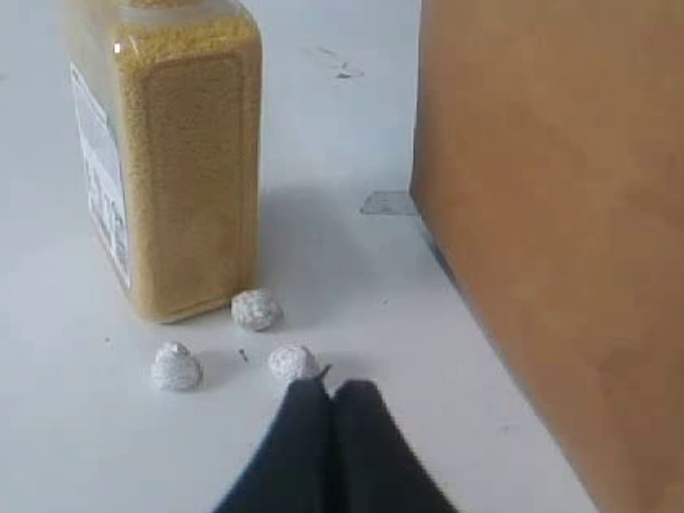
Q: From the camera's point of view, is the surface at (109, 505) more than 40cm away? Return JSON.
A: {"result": false}
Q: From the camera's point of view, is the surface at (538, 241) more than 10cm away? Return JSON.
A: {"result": true}
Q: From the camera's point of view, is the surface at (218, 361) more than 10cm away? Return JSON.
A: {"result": true}
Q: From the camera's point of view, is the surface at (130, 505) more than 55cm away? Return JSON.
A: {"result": false}
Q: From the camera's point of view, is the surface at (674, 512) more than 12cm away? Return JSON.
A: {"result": true}
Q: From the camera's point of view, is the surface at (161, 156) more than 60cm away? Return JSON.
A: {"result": false}
